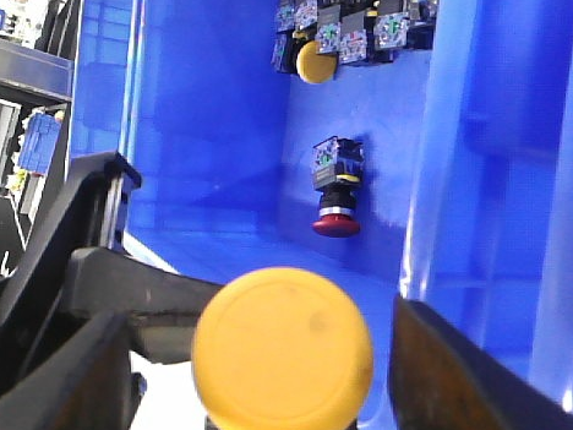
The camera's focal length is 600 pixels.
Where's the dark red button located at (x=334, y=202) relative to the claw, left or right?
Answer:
right
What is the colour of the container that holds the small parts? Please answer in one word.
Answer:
Blue
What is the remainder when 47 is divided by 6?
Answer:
The remainder is five.
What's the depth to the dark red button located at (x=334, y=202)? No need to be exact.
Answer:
0.51 m
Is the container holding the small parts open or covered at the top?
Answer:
The container is open at the top.
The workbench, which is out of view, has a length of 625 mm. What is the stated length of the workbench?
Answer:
The stated length of the workbench is 625 mm.
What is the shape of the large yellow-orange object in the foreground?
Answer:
The object is round.
